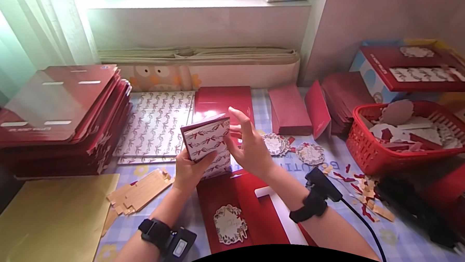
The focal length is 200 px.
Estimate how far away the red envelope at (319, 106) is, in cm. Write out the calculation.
Endpoints: (315, 80), (329, 136)
Real size ≈ 16.5 cm
Apparent size = √((329 − 315)² + (136 − 80)²) = 58 px
Distance from the camera = focal length × real size ÷ apparent size = 200 × 16.5 ÷ 58 = 56.9 cm
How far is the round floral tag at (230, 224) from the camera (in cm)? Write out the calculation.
Endpoints: (224, 205), (234, 243)
Real size ≈ 7.7 cm
Apparent size = √((234 − 224)² + (243 − 205)²) = 39 px
Distance from the camera = focal length × real size ÷ apparent size = 200 × 7.7 ÷ 39 = 39.5 cm
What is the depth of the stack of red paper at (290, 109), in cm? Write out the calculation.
Endpoints: (291, 83), (291, 135)
Real size ≈ 15.9 cm
Apparent size = 135 − 83 = 52 px
Distance from the camera = focal length × real size ÷ apparent size = 200 × 15.9 ÷ 52 = 61.2 cm
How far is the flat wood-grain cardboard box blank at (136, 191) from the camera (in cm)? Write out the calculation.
Endpoints: (112, 208), (171, 176)
Real size ≈ 15.2 cm
Apparent size = √((171 − 112)² + (208 − 176)²) = 67 px
Distance from the camera = focal length × real size ÷ apparent size = 200 × 15.2 ÷ 67 = 45.4 cm
